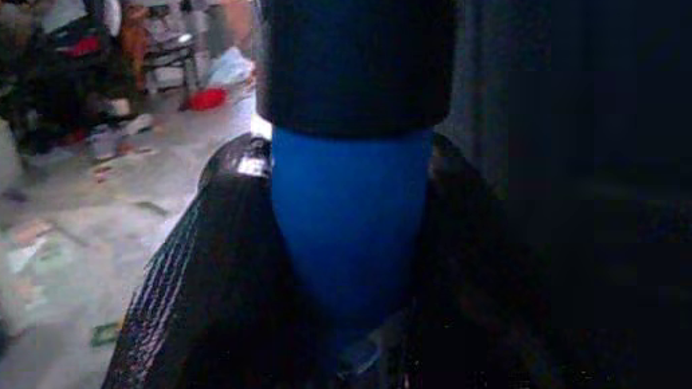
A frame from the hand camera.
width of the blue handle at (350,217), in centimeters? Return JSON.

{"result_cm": 1.6}

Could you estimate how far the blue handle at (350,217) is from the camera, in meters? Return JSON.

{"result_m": 0.063}

